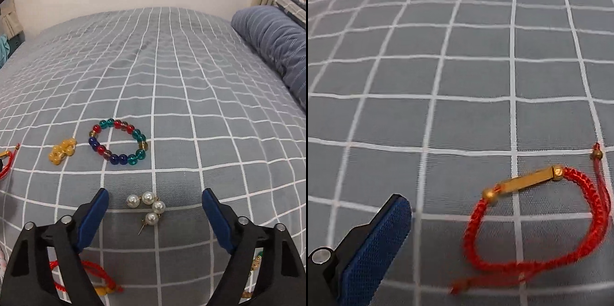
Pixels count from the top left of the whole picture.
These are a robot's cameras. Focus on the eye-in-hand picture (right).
The point at (358, 159) further away than the point at (513, 16)? -> no
The bed at (512, 3) further away than the point at (572, 157)? -> yes
The point at (323, 1) further away than the point at (357, 118)? -> yes
The point at (588, 291) further away than the point at (503, 200)? -> no
